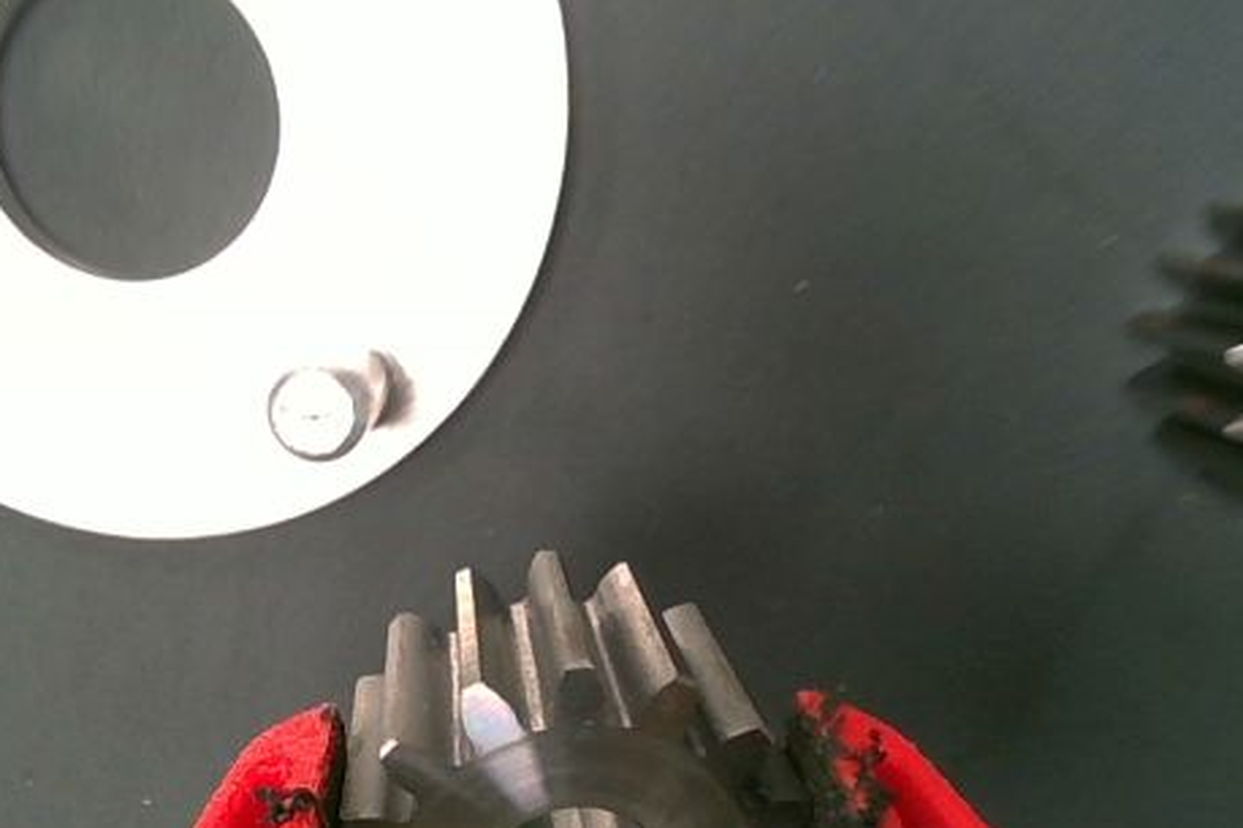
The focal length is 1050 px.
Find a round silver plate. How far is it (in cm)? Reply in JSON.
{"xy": [90, 400], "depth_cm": 17.4}
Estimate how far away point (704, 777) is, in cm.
8.4
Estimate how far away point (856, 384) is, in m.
0.171
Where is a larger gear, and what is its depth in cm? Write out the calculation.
Pixel: (571, 788)
Edges: (343, 810), (804, 810)
Apparent size = 804 − 343 = 461 px
Actual size ≈ 3.8 cm
Depth = focal length × actual size ÷ apparent size = 1050 × 3.8 ÷ 461 = 8.7 cm
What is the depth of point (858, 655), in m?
0.181
